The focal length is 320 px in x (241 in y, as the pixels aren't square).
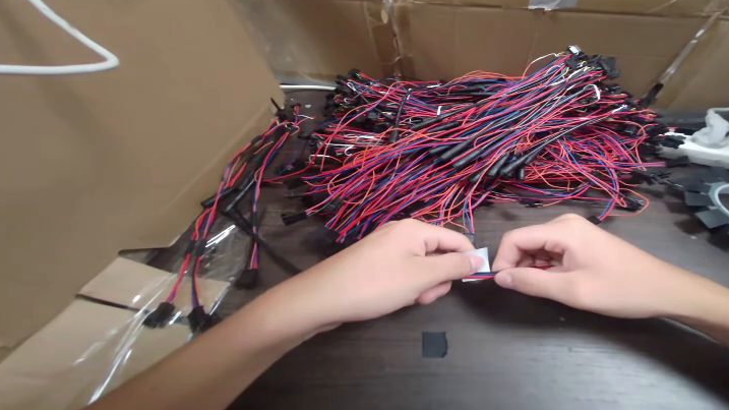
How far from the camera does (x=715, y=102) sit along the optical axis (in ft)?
1.032

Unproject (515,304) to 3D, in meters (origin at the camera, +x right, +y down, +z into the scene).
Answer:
(0.116, 0.102, 0.238)

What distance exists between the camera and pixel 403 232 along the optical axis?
0.205 metres

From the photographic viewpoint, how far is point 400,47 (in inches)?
15.88

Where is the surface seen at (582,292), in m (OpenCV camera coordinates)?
(0.119, 0.066, 0.161)

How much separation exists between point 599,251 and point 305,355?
0.711ft

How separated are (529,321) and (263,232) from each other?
0.253 meters

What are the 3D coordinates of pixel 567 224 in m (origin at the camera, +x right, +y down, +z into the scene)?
(0.126, 0.018, 0.180)

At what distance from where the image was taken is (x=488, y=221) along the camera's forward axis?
0.972 feet

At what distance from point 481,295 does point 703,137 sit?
356mm

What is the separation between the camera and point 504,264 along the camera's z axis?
210mm

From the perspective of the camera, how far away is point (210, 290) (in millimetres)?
308

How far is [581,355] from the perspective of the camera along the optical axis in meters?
0.207

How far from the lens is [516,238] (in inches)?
7.78

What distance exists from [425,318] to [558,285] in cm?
11.0

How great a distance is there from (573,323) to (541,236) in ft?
0.346

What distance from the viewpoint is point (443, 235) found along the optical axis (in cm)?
21.4
